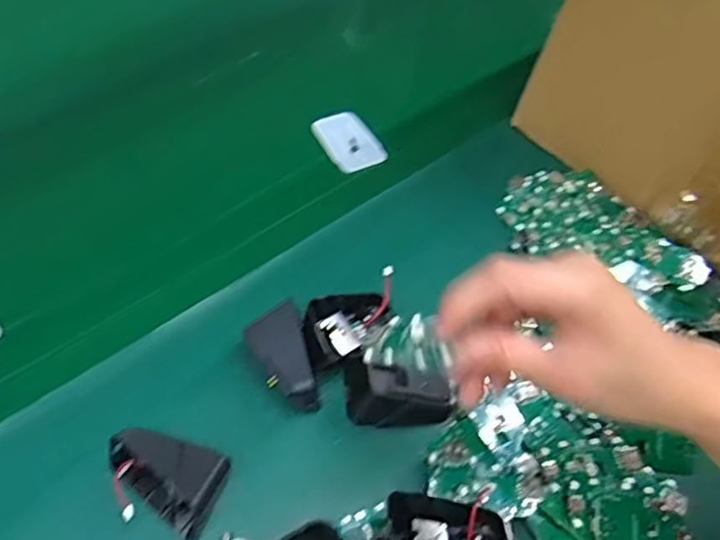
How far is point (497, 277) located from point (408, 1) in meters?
1.363

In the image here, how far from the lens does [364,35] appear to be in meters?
1.557

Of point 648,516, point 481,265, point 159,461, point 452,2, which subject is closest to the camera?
point 481,265

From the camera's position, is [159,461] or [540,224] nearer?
[159,461]

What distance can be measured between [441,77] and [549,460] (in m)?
1.398

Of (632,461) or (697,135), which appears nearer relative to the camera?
(632,461)

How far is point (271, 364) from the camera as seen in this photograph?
1.308 ft

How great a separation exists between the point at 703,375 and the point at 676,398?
0.016 meters

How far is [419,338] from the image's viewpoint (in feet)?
1.006

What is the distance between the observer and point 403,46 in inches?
61.68

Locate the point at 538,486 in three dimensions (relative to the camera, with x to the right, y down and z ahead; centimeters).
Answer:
(10.8, 13.2, 39.7)

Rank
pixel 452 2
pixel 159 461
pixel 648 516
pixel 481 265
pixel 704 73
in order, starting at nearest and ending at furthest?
pixel 481 265 → pixel 159 461 → pixel 648 516 → pixel 704 73 → pixel 452 2

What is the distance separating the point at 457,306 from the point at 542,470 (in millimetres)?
173

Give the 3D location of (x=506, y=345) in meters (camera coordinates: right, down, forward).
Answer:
(0.066, 0.034, 0.291)

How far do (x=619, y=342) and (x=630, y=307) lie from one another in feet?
0.055

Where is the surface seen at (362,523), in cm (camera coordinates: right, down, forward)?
(0.1, 14.9, 37.7)

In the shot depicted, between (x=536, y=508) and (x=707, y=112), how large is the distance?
32.7 centimetres

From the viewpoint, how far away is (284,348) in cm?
39.7

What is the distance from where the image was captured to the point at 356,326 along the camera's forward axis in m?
0.443

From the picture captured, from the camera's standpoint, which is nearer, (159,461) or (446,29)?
(159,461)

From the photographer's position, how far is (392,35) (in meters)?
1.547

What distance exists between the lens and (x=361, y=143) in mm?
570

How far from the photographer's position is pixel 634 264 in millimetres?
487
